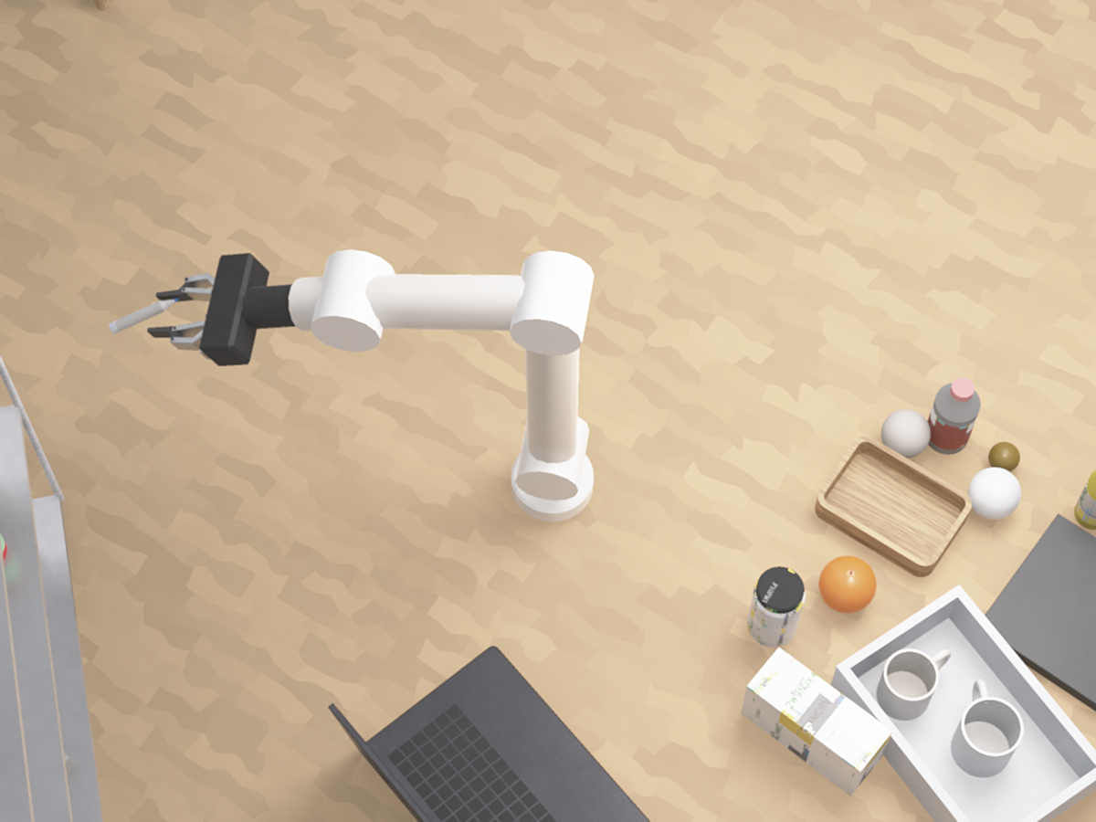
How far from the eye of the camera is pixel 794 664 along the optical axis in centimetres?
282.0

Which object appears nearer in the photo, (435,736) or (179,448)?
(435,736)

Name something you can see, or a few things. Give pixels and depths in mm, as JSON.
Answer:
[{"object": "bottle", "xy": [953, 416], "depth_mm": 2980}, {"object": "jar", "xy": [775, 606], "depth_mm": 2826}]

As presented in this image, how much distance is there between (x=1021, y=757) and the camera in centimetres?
286.5

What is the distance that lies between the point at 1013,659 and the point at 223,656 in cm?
102.3

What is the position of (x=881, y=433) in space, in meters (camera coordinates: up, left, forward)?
(-0.030, -0.454, 3.041)

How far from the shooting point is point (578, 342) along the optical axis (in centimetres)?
258.8

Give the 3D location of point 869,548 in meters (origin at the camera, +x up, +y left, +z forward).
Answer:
(-0.185, -0.431, 3.003)

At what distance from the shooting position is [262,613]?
2.959m

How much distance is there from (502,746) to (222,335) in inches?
25.20

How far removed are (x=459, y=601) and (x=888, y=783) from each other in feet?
1.987

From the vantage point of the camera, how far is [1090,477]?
294.5 centimetres

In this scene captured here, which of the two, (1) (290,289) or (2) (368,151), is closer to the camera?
(1) (290,289)

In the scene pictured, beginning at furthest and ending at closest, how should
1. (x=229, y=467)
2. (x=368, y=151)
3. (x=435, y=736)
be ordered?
(x=368, y=151) > (x=229, y=467) > (x=435, y=736)

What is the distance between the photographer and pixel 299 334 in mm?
3155

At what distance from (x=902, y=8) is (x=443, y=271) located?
2.747ft

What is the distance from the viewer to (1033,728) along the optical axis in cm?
288.3

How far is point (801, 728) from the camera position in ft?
9.137
